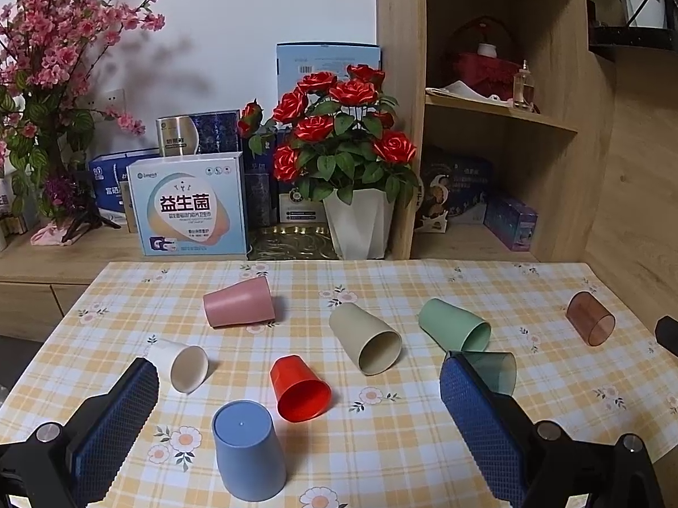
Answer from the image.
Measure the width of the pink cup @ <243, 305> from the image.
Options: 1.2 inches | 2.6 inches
2.6 inches
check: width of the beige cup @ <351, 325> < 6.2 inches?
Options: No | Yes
Yes
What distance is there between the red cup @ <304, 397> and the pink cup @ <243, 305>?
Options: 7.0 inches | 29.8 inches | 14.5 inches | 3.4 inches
7.0 inches
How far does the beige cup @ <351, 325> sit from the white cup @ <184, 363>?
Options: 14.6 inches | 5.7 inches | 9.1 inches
9.1 inches
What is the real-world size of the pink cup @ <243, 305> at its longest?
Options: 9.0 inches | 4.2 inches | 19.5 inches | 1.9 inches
4.2 inches
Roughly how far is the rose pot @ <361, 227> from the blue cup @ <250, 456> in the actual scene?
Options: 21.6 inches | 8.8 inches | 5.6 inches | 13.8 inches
21.6 inches
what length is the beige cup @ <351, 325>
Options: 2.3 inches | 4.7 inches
4.7 inches
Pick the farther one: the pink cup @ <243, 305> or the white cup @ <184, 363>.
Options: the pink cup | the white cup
the pink cup
